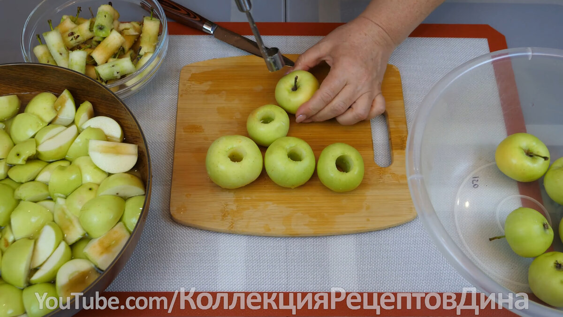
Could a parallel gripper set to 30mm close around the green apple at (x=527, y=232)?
no
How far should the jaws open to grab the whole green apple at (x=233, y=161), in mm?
Somewhere near 74mm.
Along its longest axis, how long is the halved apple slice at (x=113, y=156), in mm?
Around 61mm, longest side.
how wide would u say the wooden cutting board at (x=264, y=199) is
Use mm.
Something like 328mm.
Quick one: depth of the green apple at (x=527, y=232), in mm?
The green apple at (x=527, y=232) sits about 633mm away.
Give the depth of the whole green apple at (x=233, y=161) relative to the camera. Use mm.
709mm, roughly.
